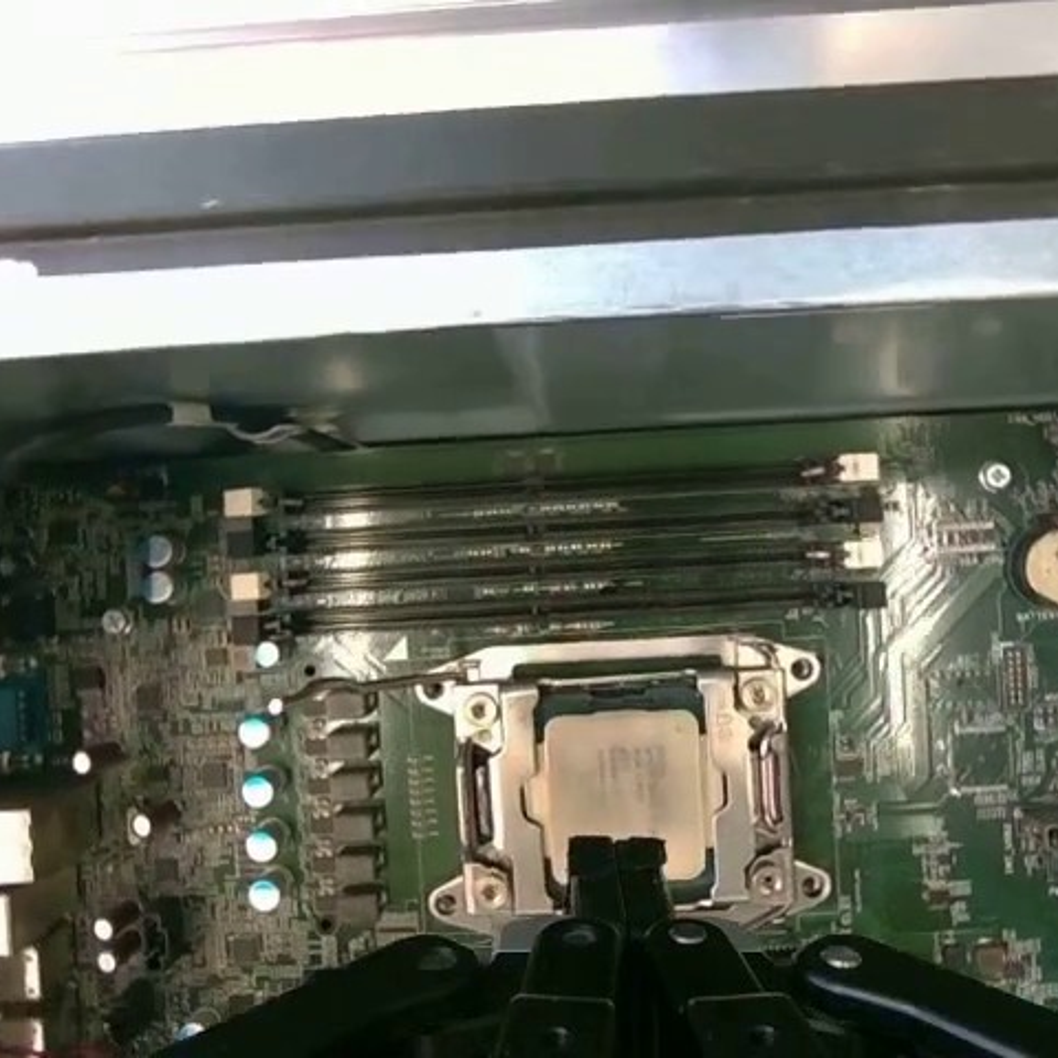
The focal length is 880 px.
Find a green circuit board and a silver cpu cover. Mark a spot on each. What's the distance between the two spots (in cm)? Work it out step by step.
Green circuit board: at (975, 710), depth: about 22.2 cm
Silver cpu cover: at (613, 737), depth: about 21.5 cm
Offset in the image plane: about 9.3 cm
Depth offset = 22.2 - 21.5 = 0.7 cm
Total distance = sqrt(offset in the image plane^2 + depth offset^2) = sqrt(9.3^2 + 0.7^2) = 9.3 cm
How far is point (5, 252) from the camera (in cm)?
7.6
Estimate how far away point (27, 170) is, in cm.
7.5
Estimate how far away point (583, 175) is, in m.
0.074
